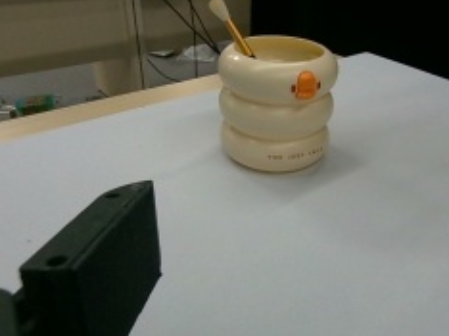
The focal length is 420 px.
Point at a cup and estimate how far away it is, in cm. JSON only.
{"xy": [277, 83], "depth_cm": 32.3}
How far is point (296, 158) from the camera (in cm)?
36.3
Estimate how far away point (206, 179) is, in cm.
36.2
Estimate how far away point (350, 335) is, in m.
0.239
